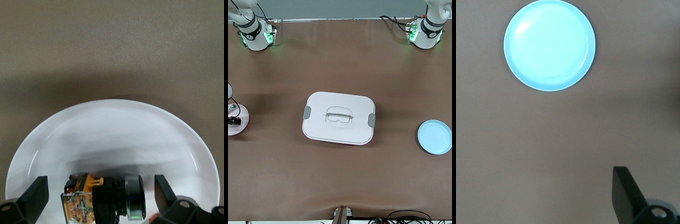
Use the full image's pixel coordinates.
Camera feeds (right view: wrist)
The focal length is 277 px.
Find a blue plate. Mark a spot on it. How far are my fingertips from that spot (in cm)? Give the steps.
Where the fingertips would meet: pixel (531, 181), depth ~ 16.4 cm
Blue plate: pixel (549, 45), depth ~ 57.3 cm
Forward = object depth - fingertip depth = 57.3 - 16.4 = 40.9 cm
Right of the fingertips ~ 1.2 cm
Down from the fingertips ~ -13.0 cm
Total distance = sqrt(forward**2 + right**2 + down**2) = sqrt(40.9**2 + 1.2**2 + (-13.0)**2) = 42.9 cm
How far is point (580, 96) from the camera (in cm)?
59.2
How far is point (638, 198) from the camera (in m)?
0.116
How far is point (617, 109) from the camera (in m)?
0.594
